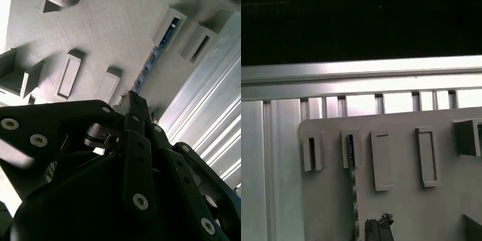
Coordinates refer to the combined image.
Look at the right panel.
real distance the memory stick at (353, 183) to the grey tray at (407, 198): 5.8 centimetres
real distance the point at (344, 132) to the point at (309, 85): 6.6 centimetres
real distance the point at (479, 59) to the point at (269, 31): 99.1 centimetres
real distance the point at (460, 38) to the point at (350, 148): 103.7 centimetres
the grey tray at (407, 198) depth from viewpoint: 24.7 centimetres
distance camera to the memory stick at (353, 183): 23.8 centimetres
